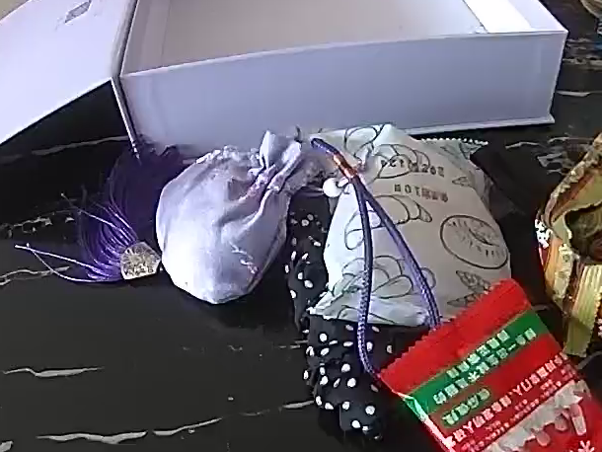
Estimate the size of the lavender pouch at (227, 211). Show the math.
Actual span ≈ 7.3 cm
Opposite edges: (181, 289), (276, 132)
Span in the image = √((276 - 181)² + (289 - 132)²) = 184 px
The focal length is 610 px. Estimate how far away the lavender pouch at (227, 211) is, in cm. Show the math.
Distance from the camera = focal length · actual span / span in the image = 610 · 7.3 / 184 = 24.2 cm
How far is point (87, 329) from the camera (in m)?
0.239
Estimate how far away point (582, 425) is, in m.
0.190
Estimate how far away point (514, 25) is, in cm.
33.1
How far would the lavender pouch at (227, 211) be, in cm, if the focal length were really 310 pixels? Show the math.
Distance from the camera = focal length · actual span / span in the image = 310 · 7.3 / 184 = 12.3 cm
